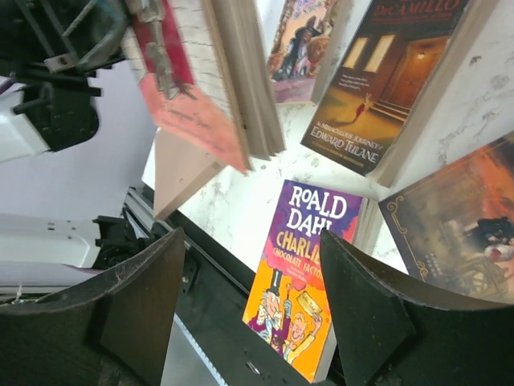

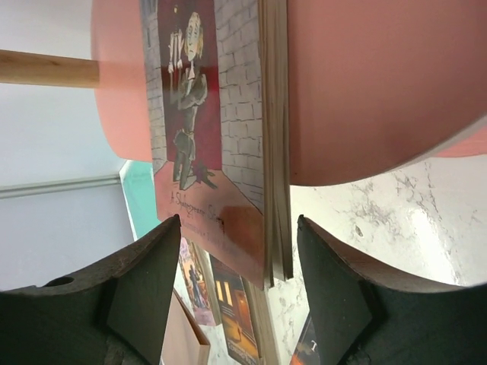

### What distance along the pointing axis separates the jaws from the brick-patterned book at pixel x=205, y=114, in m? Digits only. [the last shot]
0.037

